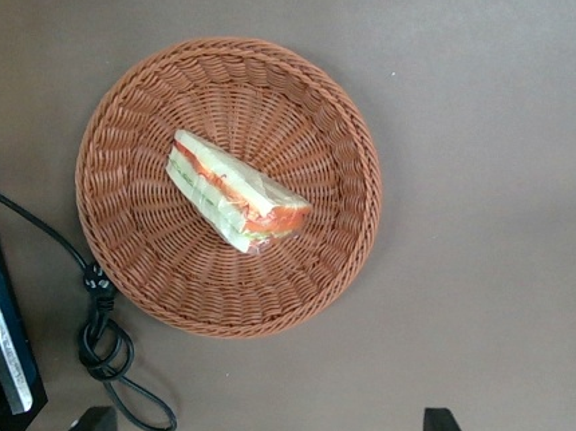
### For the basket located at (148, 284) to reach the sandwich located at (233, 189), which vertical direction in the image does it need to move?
up

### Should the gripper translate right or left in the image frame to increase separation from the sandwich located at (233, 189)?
right

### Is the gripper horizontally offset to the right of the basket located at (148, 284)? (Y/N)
Y

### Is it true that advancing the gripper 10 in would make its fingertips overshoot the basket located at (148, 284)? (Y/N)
N

